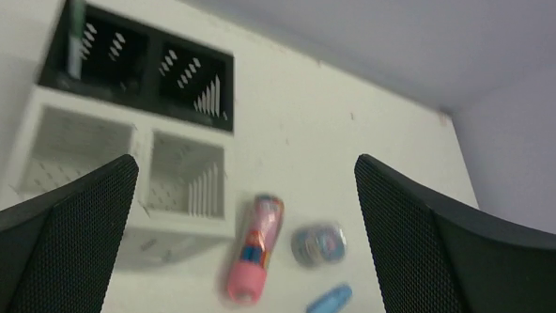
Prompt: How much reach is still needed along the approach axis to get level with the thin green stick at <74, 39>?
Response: 21.3 centimetres.

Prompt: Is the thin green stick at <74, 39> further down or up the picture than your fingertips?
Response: Up.

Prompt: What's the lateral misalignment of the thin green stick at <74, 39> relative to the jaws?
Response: Left 17.1 centimetres.

